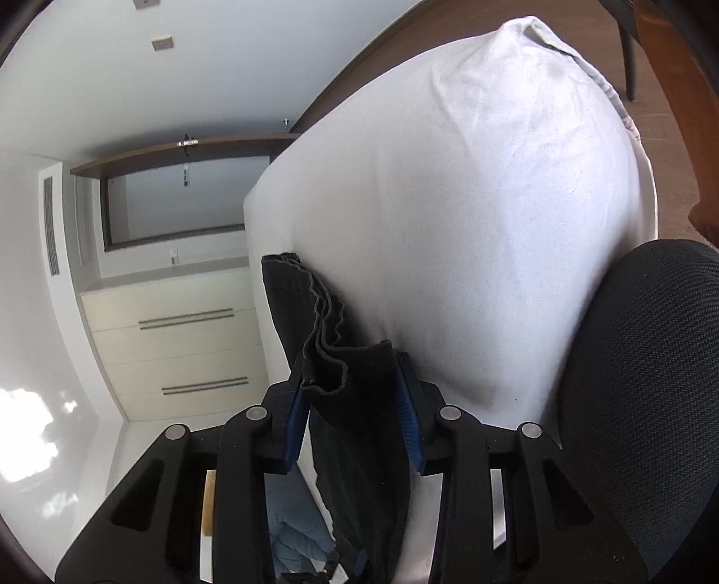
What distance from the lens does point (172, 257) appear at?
289.1 centimetres

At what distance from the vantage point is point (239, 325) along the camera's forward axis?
2.952 meters

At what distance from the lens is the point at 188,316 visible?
8.744 ft

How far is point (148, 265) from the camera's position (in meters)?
2.774

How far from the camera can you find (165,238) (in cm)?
286.7

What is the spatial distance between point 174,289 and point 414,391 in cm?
312.6

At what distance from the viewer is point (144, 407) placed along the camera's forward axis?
2.628m

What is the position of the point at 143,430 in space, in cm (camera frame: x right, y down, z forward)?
(-279.3, 180.0, 251.1)

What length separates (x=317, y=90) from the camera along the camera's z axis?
67.31 inches

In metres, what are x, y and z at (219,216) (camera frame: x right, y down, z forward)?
(-1.874, -1.056, 3.404)

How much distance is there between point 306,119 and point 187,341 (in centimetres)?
269.1

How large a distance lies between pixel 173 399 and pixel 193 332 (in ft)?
3.358

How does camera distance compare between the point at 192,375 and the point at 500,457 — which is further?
the point at 192,375

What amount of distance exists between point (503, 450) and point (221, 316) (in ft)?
10.427

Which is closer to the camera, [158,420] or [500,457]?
[500,457]

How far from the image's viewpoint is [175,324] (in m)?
2.612
